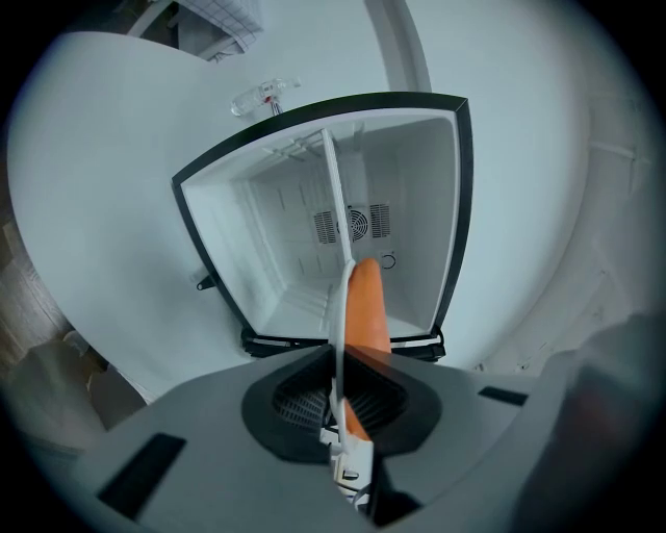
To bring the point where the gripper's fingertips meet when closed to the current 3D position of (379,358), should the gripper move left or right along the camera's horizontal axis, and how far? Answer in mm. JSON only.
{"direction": "right", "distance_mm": 19}

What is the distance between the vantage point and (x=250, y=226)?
375 mm

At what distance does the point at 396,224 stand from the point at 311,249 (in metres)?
0.249

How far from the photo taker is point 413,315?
325mm

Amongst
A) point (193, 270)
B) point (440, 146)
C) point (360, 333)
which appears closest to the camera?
point (360, 333)

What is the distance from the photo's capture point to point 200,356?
0.239m

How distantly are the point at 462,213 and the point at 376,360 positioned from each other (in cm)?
21.1

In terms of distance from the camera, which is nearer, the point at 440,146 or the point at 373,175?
the point at 440,146

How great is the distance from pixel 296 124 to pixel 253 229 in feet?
0.996

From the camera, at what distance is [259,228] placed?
413mm

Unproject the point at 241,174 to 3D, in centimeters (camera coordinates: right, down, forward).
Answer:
(-18.9, -19.4, 26.9)

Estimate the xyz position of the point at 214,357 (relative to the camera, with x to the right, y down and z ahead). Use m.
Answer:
(-0.264, 0.199, 0.273)

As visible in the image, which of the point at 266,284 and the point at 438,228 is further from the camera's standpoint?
the point at 266,284

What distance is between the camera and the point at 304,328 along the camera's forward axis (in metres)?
0.365

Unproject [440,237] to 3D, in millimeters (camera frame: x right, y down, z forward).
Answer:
(166, -47, 213)

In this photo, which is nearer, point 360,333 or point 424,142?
point 360,333

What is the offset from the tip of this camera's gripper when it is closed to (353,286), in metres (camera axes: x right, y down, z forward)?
(0.009, -0.037, 0.026)

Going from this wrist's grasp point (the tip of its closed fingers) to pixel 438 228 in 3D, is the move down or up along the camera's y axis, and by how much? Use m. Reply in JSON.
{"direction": "up", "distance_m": 0.116}

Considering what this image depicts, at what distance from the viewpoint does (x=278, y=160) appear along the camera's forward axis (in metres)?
0.252

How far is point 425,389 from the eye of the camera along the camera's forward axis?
0.161 ft

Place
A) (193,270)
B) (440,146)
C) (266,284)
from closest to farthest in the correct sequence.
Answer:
(440,146) → (193,270) → (266,284)

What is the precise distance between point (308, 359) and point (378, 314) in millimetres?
69

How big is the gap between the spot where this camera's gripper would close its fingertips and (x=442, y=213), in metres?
0.219

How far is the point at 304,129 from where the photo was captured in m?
0.147

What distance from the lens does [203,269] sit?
0.282 meters

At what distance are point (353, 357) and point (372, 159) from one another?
0.392m

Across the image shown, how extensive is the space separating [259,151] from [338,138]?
0.116 m
